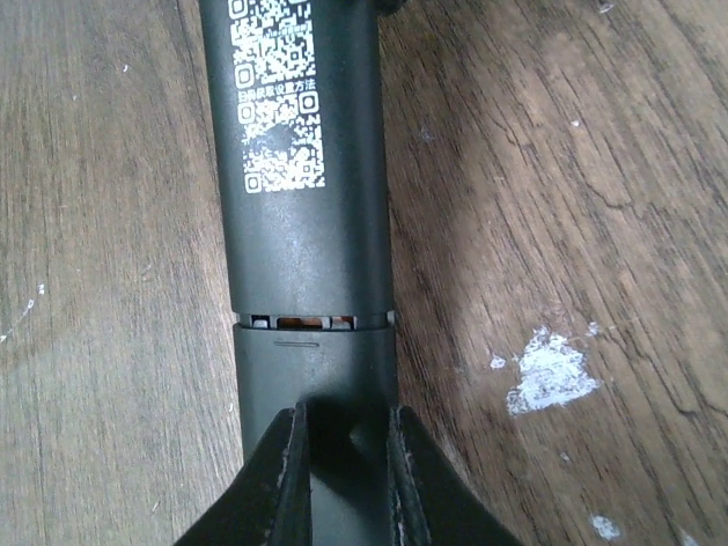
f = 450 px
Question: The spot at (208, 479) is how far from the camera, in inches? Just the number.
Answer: 5.2

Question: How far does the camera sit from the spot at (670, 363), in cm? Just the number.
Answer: 9.2

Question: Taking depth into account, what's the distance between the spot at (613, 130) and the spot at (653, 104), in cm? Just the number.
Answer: 0.9

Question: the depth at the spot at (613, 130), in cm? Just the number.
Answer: 10.3

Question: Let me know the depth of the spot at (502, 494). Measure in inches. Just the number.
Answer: 4.0

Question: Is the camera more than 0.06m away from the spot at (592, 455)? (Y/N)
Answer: Y

